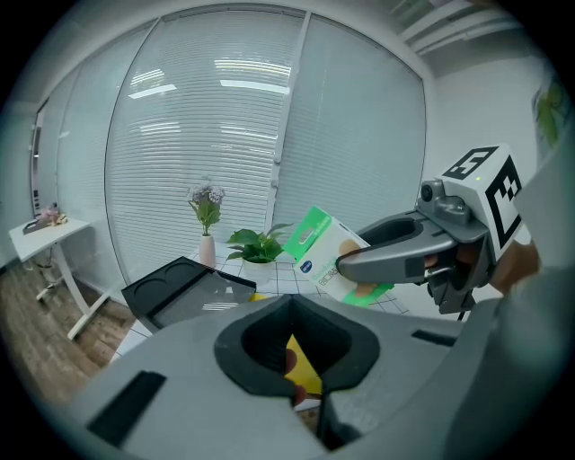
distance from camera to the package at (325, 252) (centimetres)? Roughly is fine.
About 13 centimetres.
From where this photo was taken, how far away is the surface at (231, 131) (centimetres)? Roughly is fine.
About 53 centimetres.
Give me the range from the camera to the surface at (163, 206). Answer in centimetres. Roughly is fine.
About 56 centimetres.
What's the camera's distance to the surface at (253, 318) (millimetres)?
About 65 millimetres.
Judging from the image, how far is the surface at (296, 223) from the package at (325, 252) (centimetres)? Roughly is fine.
About 59 centimetres.
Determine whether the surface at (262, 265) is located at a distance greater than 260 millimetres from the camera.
Yes.
